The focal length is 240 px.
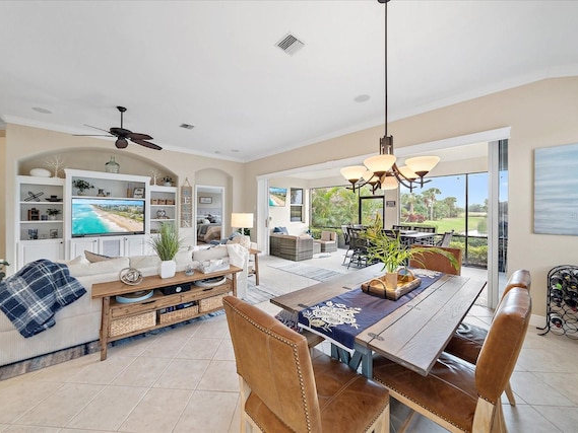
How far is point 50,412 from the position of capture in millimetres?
1573

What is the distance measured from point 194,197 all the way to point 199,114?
2.89 meters

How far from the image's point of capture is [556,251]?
267 cm

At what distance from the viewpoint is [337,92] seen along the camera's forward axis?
323 centimetres

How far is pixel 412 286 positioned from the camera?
1965 mm

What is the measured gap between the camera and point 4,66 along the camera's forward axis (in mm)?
2557

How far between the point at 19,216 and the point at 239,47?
521 centimetres

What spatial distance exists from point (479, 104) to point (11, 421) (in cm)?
537

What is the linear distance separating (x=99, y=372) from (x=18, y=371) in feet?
2.15

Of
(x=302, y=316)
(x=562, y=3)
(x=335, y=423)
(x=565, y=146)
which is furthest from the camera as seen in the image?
(x=565, y=146)

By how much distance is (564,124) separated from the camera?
2.62 meters

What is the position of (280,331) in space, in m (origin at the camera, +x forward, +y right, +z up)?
(0.82, -0.03, -0.40)

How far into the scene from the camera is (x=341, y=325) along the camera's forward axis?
4.46ft

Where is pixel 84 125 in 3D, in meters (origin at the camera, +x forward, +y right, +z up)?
(4.39, -3.88, 1.73)

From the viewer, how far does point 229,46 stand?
2281 mm

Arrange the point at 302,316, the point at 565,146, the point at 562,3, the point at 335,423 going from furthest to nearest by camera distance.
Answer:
1. the point at 565,146
2. the point at 562,3
3. the point at 302,316
4. the point at 335,423

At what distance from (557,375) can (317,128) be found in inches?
171

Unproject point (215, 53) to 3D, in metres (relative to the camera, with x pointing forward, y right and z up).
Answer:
(2.39, -0.75, 1.66)

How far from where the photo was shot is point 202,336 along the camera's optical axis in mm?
2585

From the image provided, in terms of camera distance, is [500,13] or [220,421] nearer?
[220,421]

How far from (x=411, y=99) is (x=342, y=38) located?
1775mm

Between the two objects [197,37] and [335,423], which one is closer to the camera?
[335,423]

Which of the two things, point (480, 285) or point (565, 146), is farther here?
point (565, 146)
